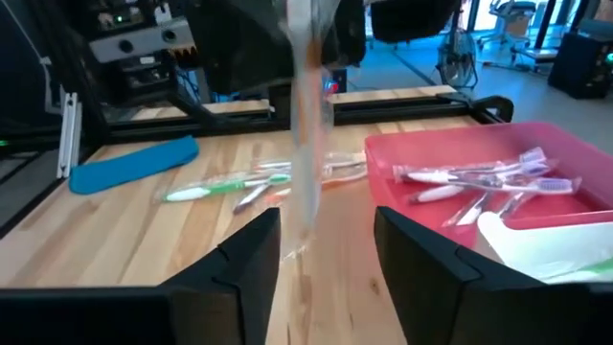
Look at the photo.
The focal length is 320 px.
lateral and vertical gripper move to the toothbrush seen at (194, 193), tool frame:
left by 17 centimeters; down by 13 centimeters
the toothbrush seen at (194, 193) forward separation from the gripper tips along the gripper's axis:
31 centimeters
